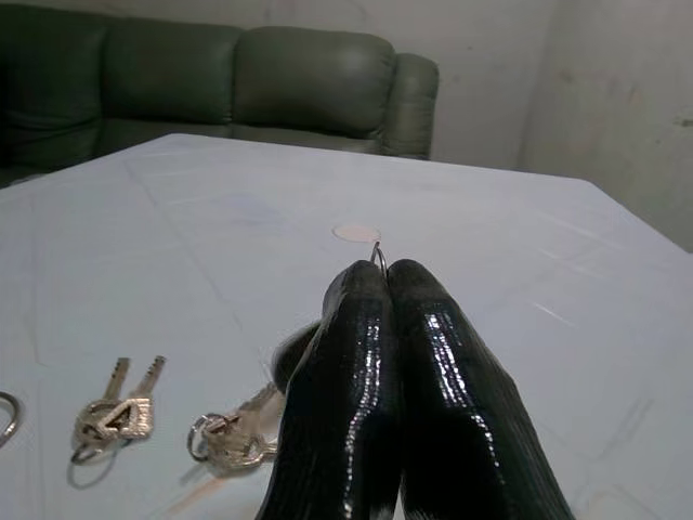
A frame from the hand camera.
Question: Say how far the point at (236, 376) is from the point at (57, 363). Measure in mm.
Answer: Around 102 mm.

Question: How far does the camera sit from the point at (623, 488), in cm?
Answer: I'd estimate 21.6 cm.

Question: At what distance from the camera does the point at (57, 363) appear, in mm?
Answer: Looks like 255 mm.

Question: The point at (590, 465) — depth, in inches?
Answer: Maybe 8.9 in.

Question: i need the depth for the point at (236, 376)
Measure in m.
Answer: Its depth is about 0.259 m.

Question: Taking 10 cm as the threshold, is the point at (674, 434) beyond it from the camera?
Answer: yes

